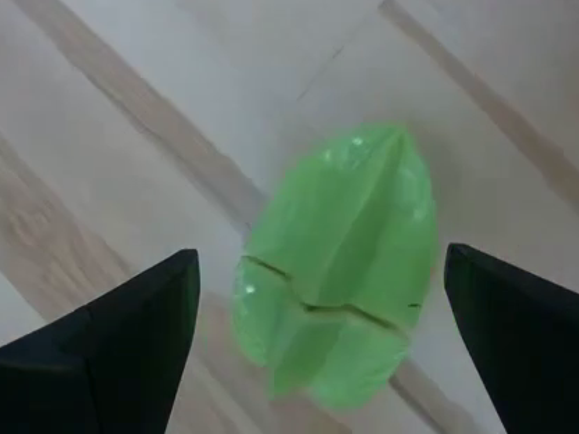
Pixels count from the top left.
How far must the end effector travel sideways and vertically to aim directly at the green toy fruit @ [337, 260] (millimetres)? -> Jog 4 millimeters right and 1 millimeter up.
